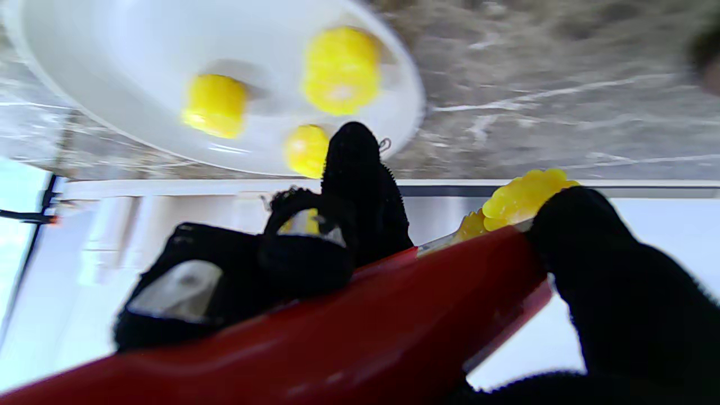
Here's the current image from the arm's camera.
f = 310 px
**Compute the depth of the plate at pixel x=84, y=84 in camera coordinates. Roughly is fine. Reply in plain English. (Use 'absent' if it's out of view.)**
The plate at pixel x=84, y=84 appears at a camera distance of 9in.

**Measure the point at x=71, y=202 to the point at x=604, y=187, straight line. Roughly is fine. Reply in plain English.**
As the crow flies, the point at x=71, y=202 to the point at x=604, y=187 is 42in.

